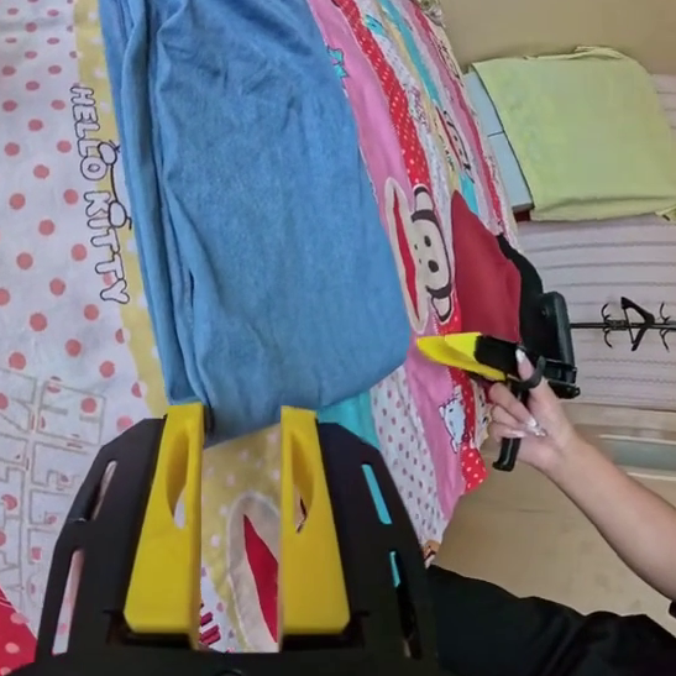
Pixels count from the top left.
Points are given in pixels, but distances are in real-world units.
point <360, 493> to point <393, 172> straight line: 43 cm.
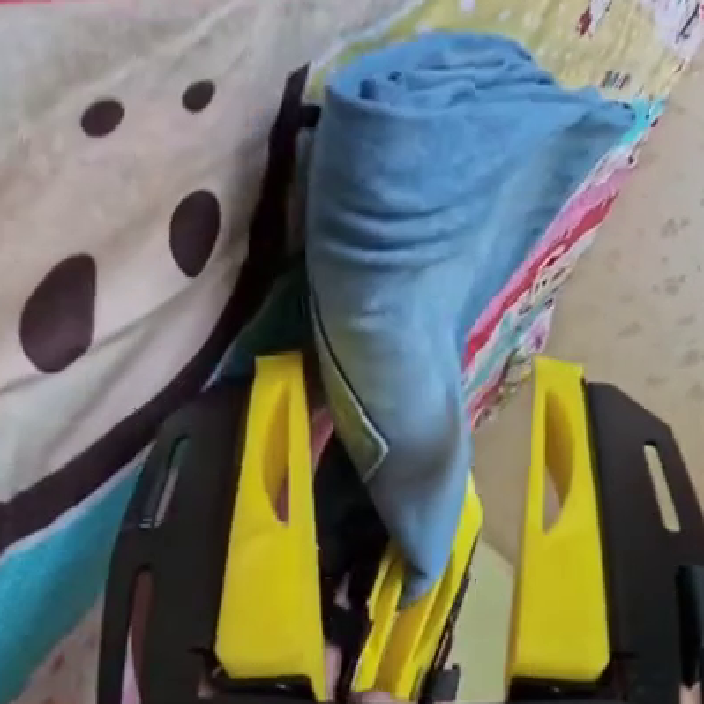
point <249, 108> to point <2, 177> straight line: 8 cm.
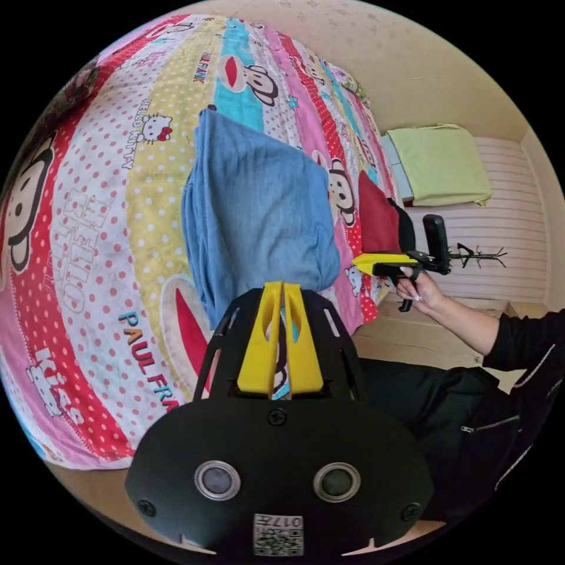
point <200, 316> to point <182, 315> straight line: 2 cm.
